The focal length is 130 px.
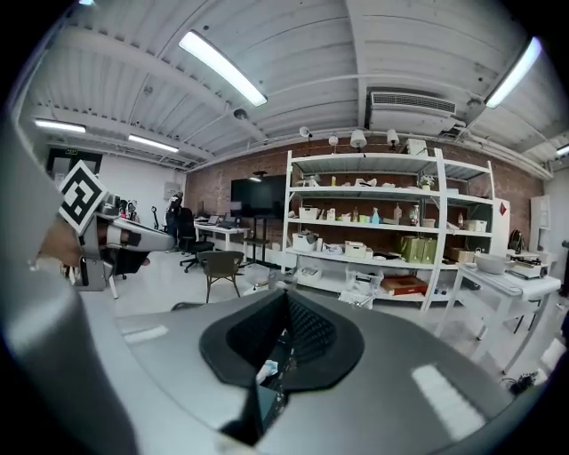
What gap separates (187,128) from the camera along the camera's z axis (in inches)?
83.37

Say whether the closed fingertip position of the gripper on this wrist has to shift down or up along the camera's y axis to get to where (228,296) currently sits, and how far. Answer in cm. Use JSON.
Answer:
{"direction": "down", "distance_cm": 86.1}

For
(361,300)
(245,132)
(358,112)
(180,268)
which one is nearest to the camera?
(361,300)

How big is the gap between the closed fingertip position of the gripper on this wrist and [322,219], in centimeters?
159.3

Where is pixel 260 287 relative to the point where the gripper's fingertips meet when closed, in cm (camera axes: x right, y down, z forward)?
(-36.8, 85.8, 169.3)

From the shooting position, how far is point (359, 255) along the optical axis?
56.41 inches

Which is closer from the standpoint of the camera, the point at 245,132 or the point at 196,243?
the point at 196,243

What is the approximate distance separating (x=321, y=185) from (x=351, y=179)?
1.647 ft

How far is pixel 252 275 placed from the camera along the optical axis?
6.388 ft

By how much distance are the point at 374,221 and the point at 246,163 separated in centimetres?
283.1

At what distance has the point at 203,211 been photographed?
10.267ft

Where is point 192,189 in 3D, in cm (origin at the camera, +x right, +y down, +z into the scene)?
(-325.7, -118.7, 398.5)

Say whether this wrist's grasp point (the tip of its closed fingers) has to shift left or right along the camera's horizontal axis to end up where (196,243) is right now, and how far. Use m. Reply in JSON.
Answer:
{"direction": "left", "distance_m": 1.680}

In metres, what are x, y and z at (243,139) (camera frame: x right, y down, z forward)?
(-1.040, -2.019, 2.782)

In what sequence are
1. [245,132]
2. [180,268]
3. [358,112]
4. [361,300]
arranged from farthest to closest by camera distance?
[245,132]
[180,268]
[358,112]
[361,300]

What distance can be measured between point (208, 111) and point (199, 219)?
7.936ft

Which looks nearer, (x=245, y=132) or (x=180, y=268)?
(x=180, y=268)

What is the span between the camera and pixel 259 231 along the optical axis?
106.91 inches

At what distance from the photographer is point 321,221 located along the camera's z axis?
1.61 m

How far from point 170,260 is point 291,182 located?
9.383 feet

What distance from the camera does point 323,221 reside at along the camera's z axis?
5.278 ft

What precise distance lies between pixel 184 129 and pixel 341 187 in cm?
339.1

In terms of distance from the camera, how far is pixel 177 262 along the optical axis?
222.5 centimetres

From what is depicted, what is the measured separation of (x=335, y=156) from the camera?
1.50 m

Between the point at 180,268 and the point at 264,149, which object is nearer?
the point at 180,268

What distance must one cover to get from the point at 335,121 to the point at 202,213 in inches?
143.71

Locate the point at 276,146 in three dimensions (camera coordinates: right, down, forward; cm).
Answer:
(-22.5, -159.8, 251.2)
